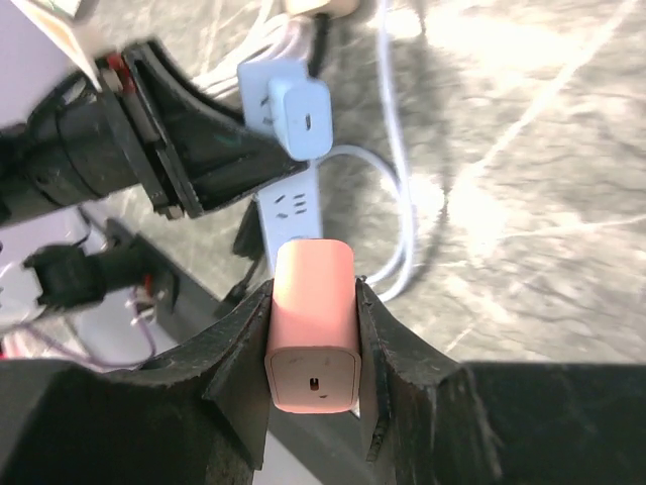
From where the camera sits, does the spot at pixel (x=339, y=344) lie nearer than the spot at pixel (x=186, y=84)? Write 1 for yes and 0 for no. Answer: 1
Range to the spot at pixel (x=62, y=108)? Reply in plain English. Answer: The spot at pixel (x=62, y=108) sits about 0.229 m away.
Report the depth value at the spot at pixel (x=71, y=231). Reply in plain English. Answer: Close to 0.774 m.
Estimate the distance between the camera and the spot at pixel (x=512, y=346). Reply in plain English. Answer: Estimated at 0.270 m.
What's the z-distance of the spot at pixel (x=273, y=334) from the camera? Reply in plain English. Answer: I'd estimate 0.093 m.
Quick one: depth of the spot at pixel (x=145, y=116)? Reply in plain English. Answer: It's about 0.219 m away.
